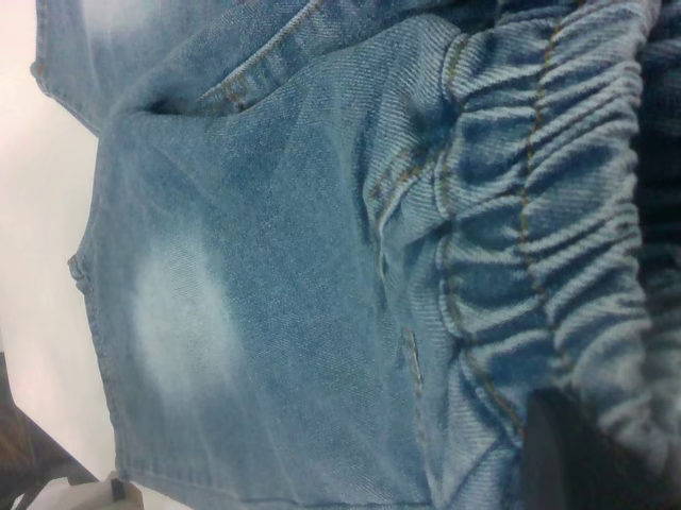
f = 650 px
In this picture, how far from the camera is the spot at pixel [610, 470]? about 0.10 meters
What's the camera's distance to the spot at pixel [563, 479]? about 0.09 meters
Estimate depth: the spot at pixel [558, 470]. about 0.09 meters
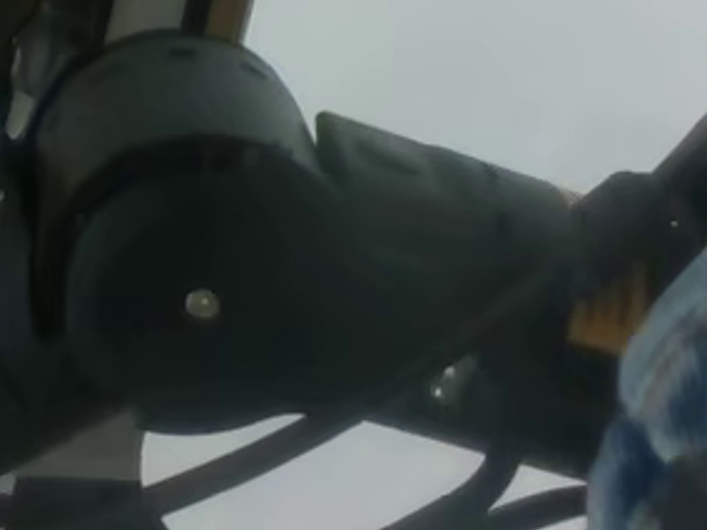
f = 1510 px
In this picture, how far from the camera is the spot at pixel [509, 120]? about 0.62 meters
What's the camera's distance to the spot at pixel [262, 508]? about 0.78 meters
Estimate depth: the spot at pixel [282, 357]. about 0.24 meters
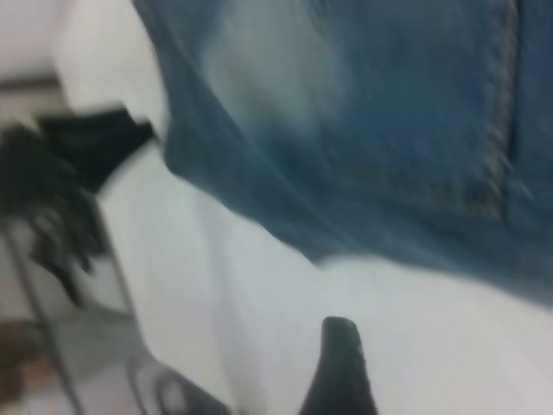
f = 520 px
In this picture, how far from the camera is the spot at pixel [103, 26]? about 0.65 meters
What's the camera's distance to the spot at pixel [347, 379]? about 0.10 meters
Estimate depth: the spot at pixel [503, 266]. about 0.24 meters
